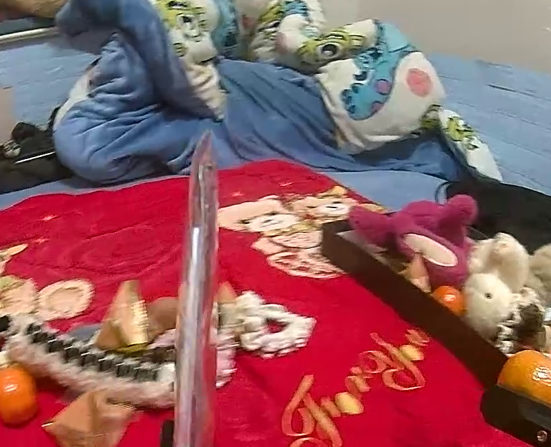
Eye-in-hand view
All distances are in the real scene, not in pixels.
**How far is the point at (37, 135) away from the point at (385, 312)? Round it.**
Somewhere around 112cm.

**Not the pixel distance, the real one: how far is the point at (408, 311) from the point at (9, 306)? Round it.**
Roughly 41cm.

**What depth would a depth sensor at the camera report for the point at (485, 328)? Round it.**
Roughly 32cm.

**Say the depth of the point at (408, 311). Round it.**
Around 37cm.

